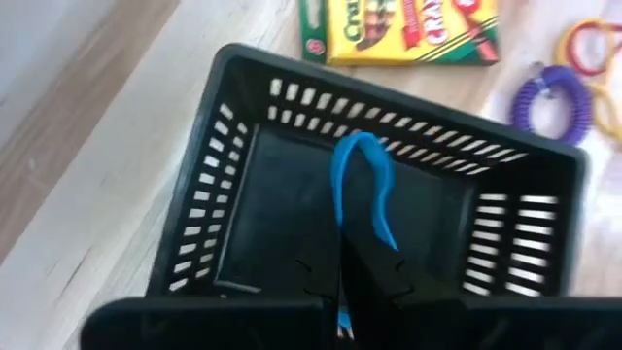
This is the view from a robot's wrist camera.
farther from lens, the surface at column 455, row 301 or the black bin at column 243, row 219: The black bin at column 243, row 219
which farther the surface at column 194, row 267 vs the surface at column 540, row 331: The surface at column 194, row 267
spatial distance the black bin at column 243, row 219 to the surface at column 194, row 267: 35 mm
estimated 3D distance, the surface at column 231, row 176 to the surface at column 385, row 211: 81 mm
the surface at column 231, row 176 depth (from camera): 149 mm
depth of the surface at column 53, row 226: 149 mm
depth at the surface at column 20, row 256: 146 mm
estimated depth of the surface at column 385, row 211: 168 mm
